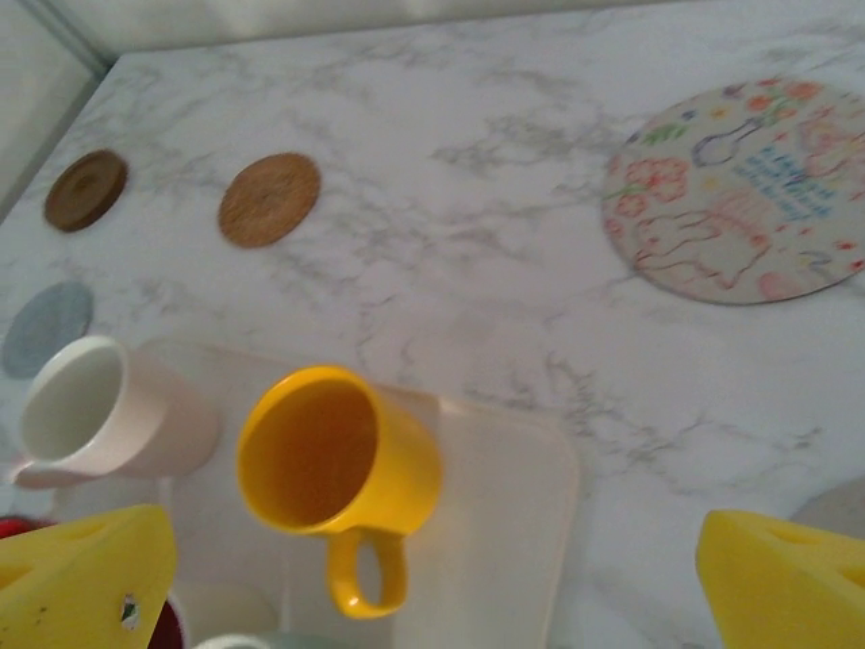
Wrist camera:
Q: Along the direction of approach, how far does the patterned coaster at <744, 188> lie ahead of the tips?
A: Something like 28.3 centimeters.
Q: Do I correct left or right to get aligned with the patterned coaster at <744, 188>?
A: Going by the photo, right.
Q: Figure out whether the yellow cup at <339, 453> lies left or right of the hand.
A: Going by the photo, left.
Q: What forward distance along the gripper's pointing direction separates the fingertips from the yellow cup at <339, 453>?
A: Still 20.7 centimeters.
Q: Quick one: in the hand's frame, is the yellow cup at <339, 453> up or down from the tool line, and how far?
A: The gripper should go 14.3 centimeters down.
